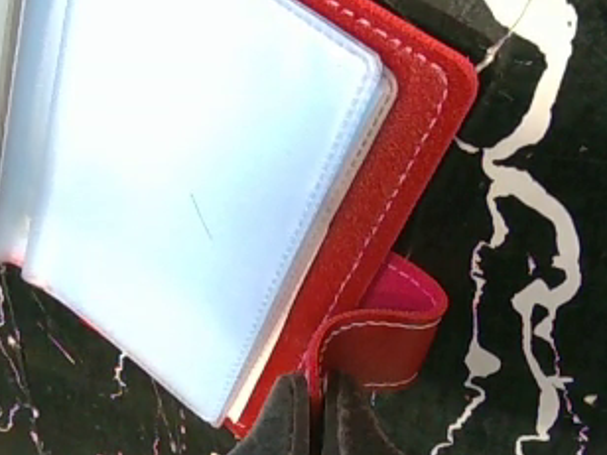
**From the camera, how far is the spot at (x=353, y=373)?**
Approximately 14.0 cm.

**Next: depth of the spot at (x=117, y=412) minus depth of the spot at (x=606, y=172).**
Approximately 8.7 cm.

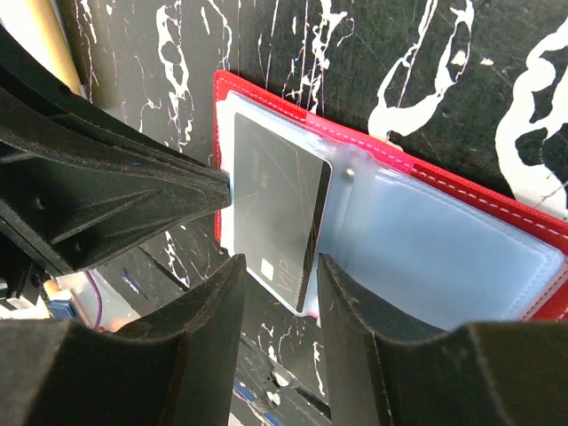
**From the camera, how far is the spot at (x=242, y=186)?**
Approximately 16.8 cm.

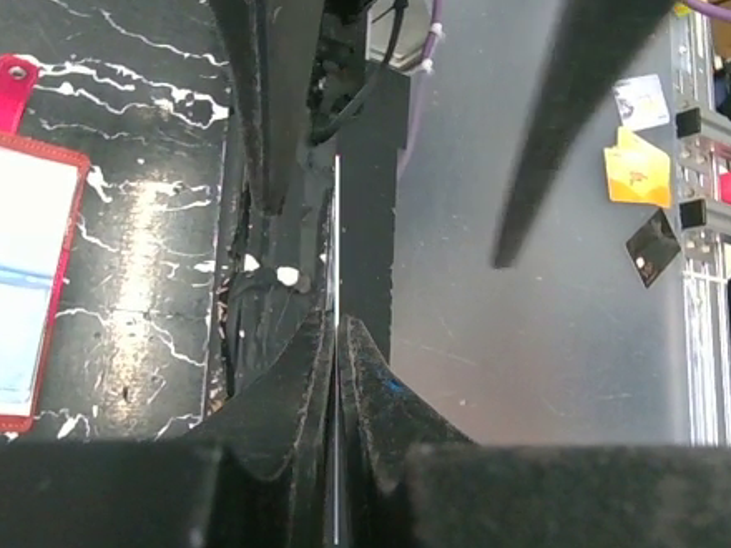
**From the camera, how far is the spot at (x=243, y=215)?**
Approximately 43.5 cm.

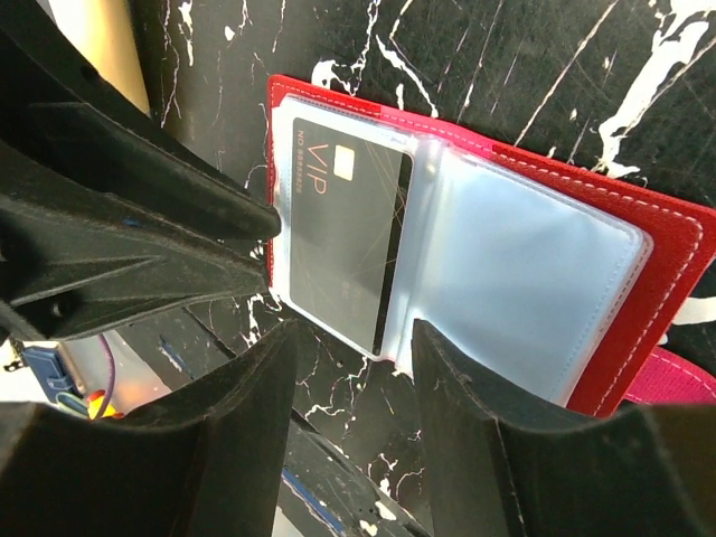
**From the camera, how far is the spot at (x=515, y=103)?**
Approximately 12.3 cm.

